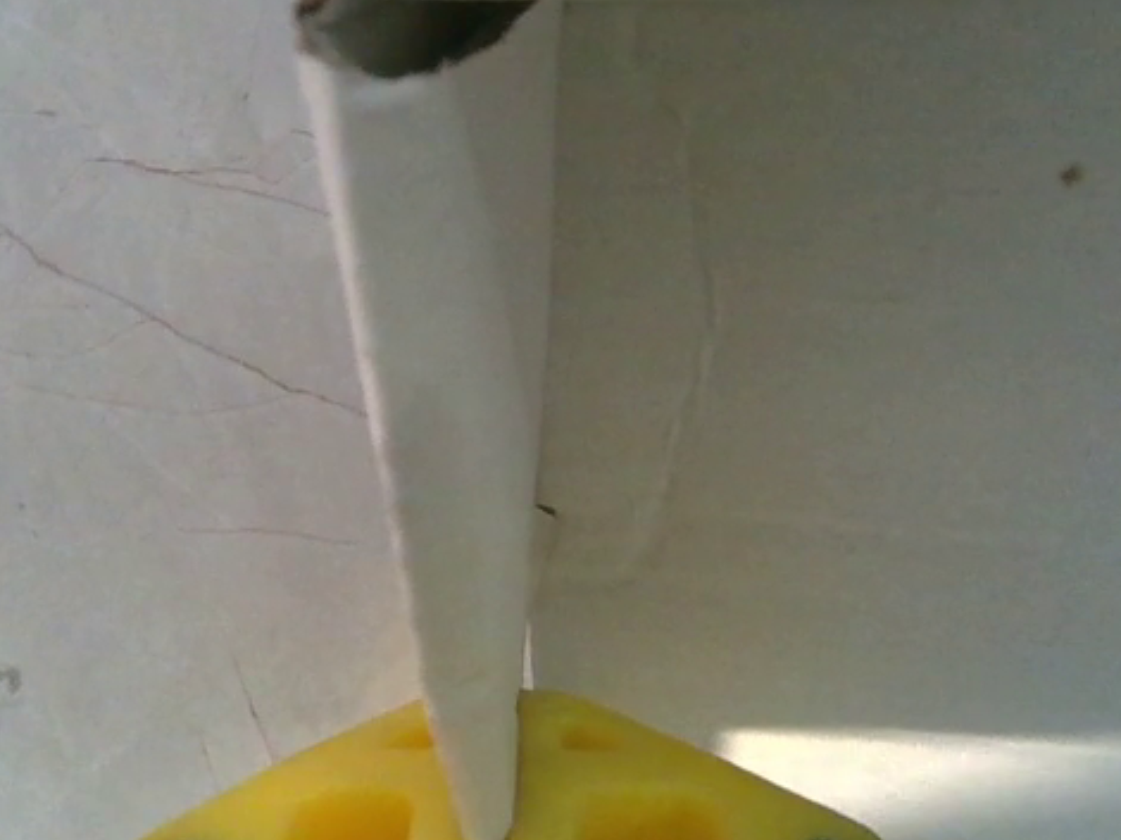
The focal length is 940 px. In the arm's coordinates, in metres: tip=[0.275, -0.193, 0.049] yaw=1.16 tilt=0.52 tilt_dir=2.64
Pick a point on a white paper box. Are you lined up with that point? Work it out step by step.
White paper box: at (829, 272)
Going straight down, the gripper lands at: (486, 670)
Error right in the image ≈ 0.046 m
Error up in the image ≈ 0.053 m
Image right, in the arm's axes = (cos(yaw), sin(yaw)) = (cos(1.16), sin(1.16)) = (0.399, 0.917)
Image up, in the arm's axes = (-sin(yaw), cos(yaw)) = (-0.917, 0.399)
Move = error right × image right + error up × image up = 0.046 × (0.399, 0.917) + 0.053 × (-0.917, 0.399) = (-0.030, 0.063) m
Target = tip + move = (0.275, -0.193) + (-0.030, 0.063) = (0.245, -0.130) m
Distance to move = √((-0.030)² + 0.063²) = 0.070 m
Lined up (within 0.02 m)? 0.070 ≥ 0.02, so no
